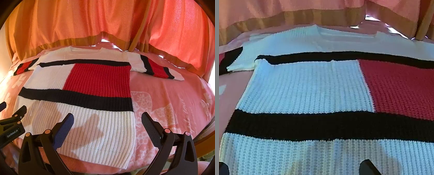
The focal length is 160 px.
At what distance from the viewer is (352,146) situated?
197 millimetres

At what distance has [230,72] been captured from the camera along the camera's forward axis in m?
0.346

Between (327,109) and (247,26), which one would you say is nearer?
(327,109)

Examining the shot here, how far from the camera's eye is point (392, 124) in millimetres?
225

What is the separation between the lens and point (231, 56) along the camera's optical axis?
0.394 m

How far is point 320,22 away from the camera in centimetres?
52.4

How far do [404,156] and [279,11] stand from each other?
1.672 ft

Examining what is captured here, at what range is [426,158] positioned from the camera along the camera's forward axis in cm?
18.2

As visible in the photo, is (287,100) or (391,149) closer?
(391,149)

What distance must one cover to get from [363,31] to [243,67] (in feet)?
1.304

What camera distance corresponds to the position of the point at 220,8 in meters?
0.382

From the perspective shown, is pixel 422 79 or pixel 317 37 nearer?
pixel 422 79

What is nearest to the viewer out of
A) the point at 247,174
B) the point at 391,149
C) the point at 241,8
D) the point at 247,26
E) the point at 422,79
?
the point at 247,174

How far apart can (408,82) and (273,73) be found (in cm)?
28.1

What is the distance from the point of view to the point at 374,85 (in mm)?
289

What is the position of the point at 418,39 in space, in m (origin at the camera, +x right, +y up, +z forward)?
(0.357, 0.194, 0.516)

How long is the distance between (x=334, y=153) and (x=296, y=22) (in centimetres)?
46.7

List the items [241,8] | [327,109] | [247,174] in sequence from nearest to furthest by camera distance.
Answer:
[247,174] → [327,109] → [241,8]

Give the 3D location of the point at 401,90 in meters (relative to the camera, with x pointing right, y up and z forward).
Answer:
(0.145, 0.000, 0.286)

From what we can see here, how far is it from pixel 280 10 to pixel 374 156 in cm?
48.8

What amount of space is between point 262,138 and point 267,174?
0.053 m

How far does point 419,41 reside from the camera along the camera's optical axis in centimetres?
50.1

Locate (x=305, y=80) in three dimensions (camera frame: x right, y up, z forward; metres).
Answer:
(-0.038, 0.013, 0.296)
